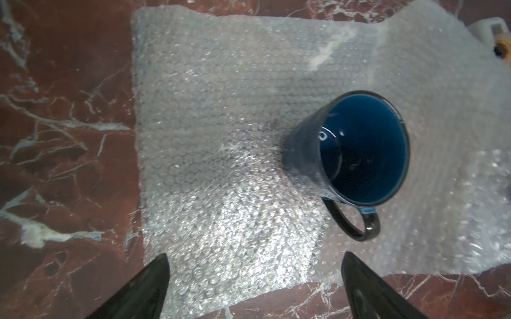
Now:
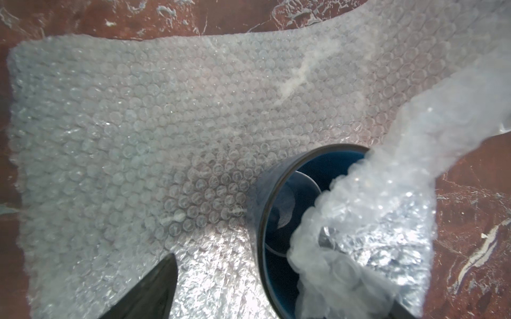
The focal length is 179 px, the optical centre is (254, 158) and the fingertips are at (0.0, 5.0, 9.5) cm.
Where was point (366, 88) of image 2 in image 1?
[373, 69]
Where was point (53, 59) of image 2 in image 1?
[164, 22]
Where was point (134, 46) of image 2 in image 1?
[214, 19]
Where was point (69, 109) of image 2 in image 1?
[172, 59]
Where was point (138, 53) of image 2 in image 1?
[217, 25]
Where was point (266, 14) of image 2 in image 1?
[302, 3]
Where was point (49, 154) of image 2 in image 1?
[157, 89]
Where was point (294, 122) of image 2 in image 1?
[320, 90]
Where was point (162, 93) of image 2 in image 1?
[231, 57]
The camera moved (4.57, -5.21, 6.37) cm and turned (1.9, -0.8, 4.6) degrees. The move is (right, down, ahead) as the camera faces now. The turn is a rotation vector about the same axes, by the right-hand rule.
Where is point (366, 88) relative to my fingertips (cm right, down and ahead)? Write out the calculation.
In image 1: (373, 69)
Lens distortion: small, but non-square pixels can throw off triangulation
Depth by eye: about 20.1 cm
Right of the camera: about 12.6 cm
Down from the camera: about -7.4 cm
From the fingertips = (right, down, depth) - fingertips = (12.6, -7.4, 20.1) - (0.0, 5.0, 9.5) = (12.6, -12.4, 10.6) cm
Would the fingertips close on that exact spot? no
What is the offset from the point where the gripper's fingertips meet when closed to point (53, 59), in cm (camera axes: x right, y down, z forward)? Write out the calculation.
In image 1: (164, 22)
Lens distortion: small
Corrected for the turn = (164, 22) rotated by (-1.9, 0.8, -4.6) degrees = (159, 39)
Disparity in x = 159 - 53 = 106 px
Pixels from centre = 159 - 254 = -95 px
Depth = (focal length * move right - pixels from centre * move ahead) / disparity = (179 * 4.57 - (-95) * 6.37) / 106 = (818.03 - (-605.15)) / 106 = 1423.18 / 106 = 13.4 cm
Right of the camera: about -15.1 cm
Down from the camera: about -7.0 cm
From the fingertips = (right, down, depth) - fingertips = (-15.1, -7.0, 13.4) - (0.0, 5.0, 9.5) = (-15.1, -12.0, 3.9) cm
Would the fingertips close on that exact spot? no
